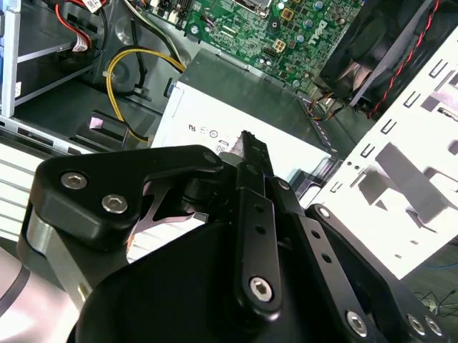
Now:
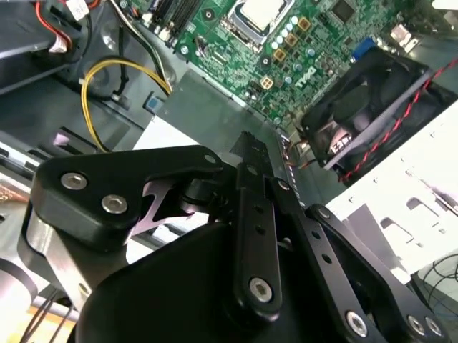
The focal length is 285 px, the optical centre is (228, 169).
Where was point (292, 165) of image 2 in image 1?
[318, 119]
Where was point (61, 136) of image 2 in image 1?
[96, 118]
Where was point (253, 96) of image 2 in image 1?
[268, 62]
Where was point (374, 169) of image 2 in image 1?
[402, 94]
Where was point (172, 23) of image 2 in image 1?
[178, 5]
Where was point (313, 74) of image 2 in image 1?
[325, 28]
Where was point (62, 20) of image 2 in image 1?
[79, 25]
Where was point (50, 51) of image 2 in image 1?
[73, 50]
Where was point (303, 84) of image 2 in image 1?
[316, 40]
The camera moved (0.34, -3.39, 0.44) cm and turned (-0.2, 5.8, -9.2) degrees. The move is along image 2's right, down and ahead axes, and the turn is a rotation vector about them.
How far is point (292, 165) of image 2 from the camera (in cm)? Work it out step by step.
Same point in image 1: (318, 119)
Lens distortion: small
With the camera's turn undone = (318, 119) rotated by (0.2, -5.8, 9.2) degrees = (294, 132)
Disparity in y = 132 − 165 = -33 px
Pixels from centre = 132 − 169 = -37 px
Depth = (focal length × move down − pixels from centre × move ahead) / disparity = (285 × (-3.39) − (-37) × 0.44) / (-33) = (-966.15 − (-16.28)) / (-33) = -949.87 / (-33) = 28.8 cm
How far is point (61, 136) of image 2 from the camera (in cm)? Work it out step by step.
Same point in image 1: (96, 118)
Lens distortion: small
With the camera's turn undone = (96, 118) rotated by (0.2, -5.8, 9.2) degrees = (70, 90)
Disparity in y = 90 − 136 = -46 px
Pixels from centre = 90 − 169 = -79 px
Depth = (focal length × move down − pixels from centre × move ahead) / disparity = (285 × (-3.39) − (-79) × 0.44) / (-46) = (-966.15 − (-34.76)) / (-46) = -931.39 / (-46) = 20.2 cm
